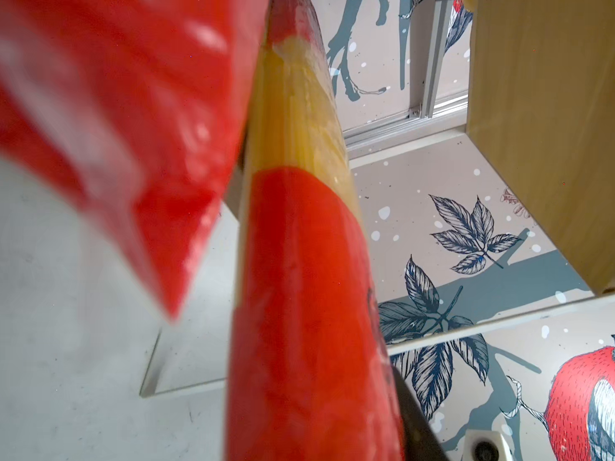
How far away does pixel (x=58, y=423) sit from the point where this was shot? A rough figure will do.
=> 18 cm from the camera.
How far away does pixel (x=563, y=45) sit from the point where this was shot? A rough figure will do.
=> 14 cm from the camera.
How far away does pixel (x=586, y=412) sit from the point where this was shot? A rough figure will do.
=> 49 cm from the camera.
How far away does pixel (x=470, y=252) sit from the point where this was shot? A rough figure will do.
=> 62 cm from the camera.
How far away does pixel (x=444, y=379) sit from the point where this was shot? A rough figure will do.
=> 59 cm from the camera.
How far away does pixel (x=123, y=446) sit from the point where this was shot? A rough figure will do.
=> 21 cm from the camera.
